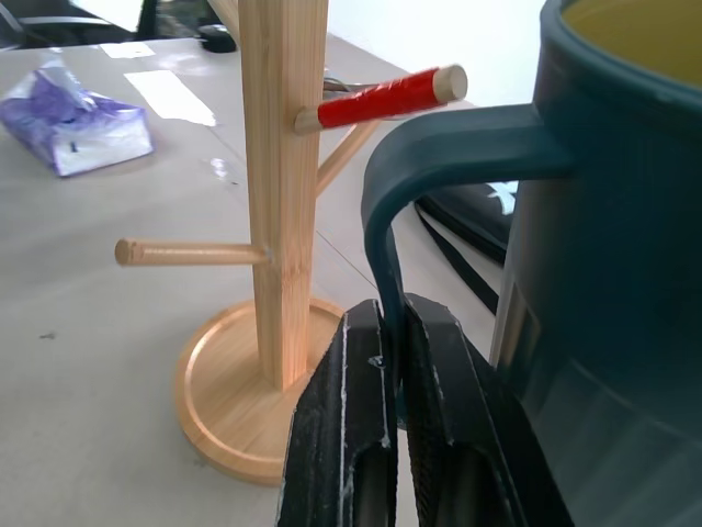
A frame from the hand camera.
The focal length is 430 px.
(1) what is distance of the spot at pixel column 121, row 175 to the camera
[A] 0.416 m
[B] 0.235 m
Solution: A
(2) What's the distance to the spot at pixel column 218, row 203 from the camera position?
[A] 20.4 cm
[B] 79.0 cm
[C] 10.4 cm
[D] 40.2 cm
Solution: D
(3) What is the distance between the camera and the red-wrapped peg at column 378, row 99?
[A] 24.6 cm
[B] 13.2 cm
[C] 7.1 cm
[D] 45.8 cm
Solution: B
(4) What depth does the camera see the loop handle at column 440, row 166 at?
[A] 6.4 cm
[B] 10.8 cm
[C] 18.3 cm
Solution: A
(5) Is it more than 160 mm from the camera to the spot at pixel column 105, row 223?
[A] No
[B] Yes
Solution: B
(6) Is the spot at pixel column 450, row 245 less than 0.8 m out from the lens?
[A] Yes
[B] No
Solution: A
